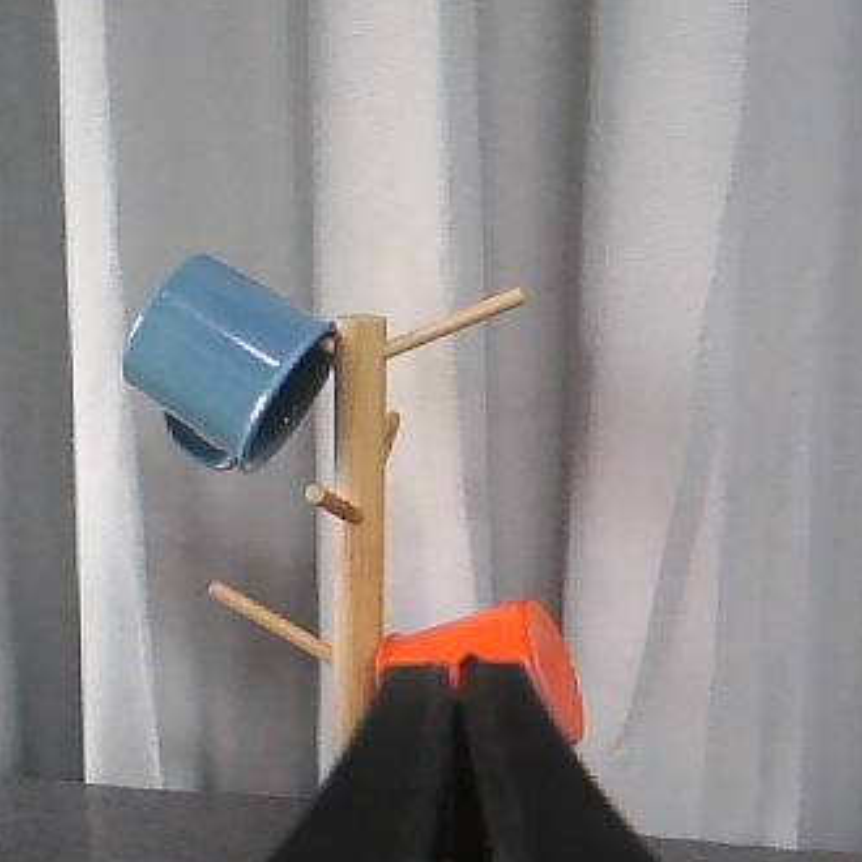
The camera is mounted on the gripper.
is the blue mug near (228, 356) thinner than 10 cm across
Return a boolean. True
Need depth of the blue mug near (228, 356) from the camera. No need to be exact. Measured from the camera, the blue mug near (228, 356) is 54 cm away.
